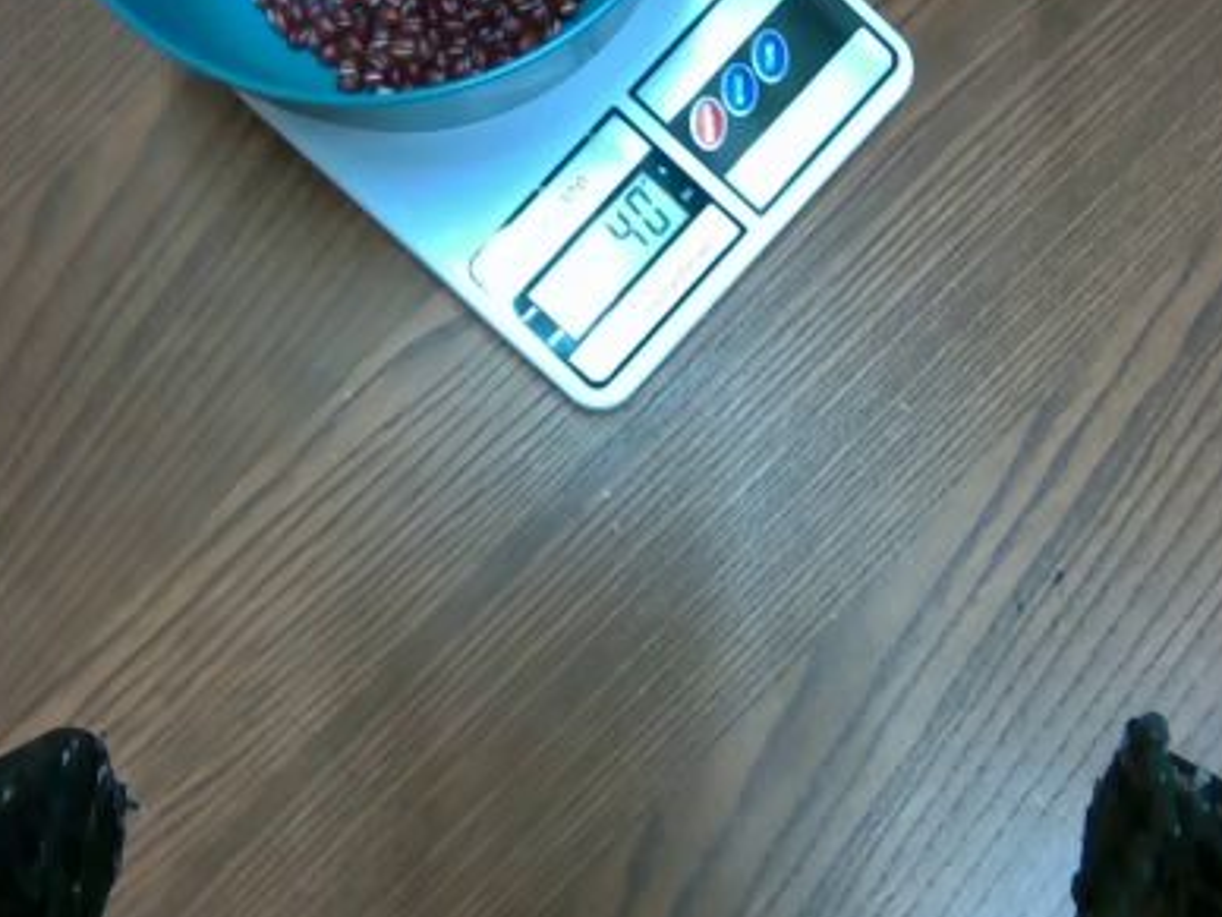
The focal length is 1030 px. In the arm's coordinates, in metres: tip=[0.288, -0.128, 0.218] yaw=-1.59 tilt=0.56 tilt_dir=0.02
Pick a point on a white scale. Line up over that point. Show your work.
White scale: pixel (590, 209)
Where the gripper would land: (633, 613)
Offset right in the picture ≈ -0.014 m
Offset up in the picture ≈ 0.123 m
Picture right, in the arm's axes = (cos(yaw), sin(yaw)) = (cos(-1.59), sin(-1.59)) = (-0.019, -1.000)
Picture up, in the arm's axes = (-sin(yaw), cos(yaw)) = (1.000, -0.019)
Move = offset right · picture right + offset up · picture up = -0.014 · (-0.019, -1.000) + 0.123 · (1.000, -0.019) = (0.123, 0.012) m
Target = tip + move = (0.288, -0.128) + (0.123, 0.012) = (0.411, -0.116) m
Length of the move = √(0.123² + 0.012²) = 0.124 m
Lined up before moving (within 0.02 m)? 0.124 ≥ 0.02, so no
